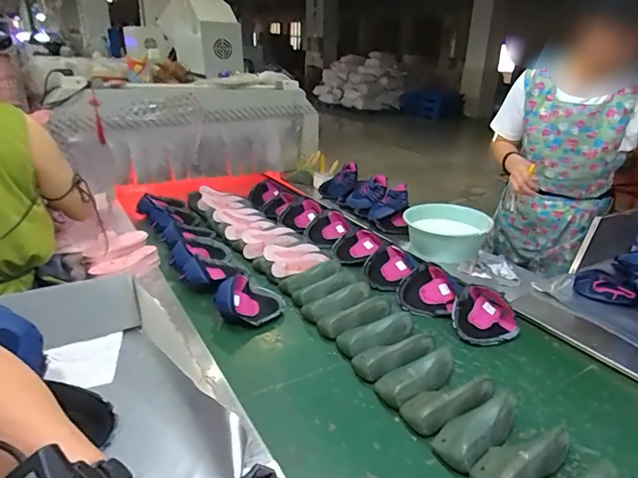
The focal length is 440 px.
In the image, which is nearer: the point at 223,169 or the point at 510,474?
the point at 510,474

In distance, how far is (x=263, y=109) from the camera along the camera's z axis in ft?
7.61

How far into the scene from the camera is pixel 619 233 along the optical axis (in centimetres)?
135.7

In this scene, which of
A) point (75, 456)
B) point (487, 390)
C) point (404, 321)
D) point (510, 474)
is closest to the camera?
point (75, 456)

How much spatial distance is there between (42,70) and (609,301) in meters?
2.43

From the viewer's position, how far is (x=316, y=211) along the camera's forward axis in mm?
1846

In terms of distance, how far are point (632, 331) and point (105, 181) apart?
2.07 metres

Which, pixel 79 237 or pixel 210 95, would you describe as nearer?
pixel 79 237

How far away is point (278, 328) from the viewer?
116.9 centimetres

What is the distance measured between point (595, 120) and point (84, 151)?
6.378ft

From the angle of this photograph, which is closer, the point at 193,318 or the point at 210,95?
the point at 193,318

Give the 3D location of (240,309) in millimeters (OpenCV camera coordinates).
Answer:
(-210, 191, 1200)

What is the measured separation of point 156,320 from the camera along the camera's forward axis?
1.01m

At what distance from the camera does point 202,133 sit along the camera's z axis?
7.335 ft

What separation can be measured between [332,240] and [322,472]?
999 millimetres

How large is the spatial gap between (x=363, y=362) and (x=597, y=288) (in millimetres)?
777

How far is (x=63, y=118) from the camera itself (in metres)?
1.90

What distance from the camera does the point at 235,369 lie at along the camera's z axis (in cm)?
101.5

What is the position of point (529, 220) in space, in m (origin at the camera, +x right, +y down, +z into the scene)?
(0.749, -0.067, 1.493)

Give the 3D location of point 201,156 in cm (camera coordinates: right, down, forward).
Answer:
(-58.5, -41.7, 225.6)

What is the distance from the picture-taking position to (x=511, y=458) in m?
0.72

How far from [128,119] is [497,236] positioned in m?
1.66

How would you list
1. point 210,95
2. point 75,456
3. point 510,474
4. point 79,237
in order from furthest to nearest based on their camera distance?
point 210,95 > point 79,237 > point 510,474 > point 75,456
